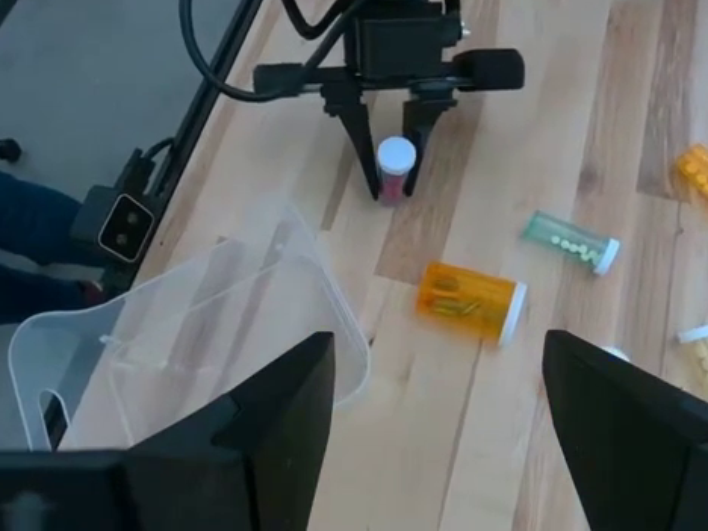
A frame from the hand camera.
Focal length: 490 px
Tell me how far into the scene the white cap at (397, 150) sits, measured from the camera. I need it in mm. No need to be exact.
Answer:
It's 341mm away.
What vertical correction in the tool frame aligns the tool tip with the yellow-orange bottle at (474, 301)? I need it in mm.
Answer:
Move 87mm down.
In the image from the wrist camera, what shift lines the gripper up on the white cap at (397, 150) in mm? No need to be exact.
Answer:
Correction is 4mm to the left and 8mm up.
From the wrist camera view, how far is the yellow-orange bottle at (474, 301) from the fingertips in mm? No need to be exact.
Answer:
Roughly 229mm.
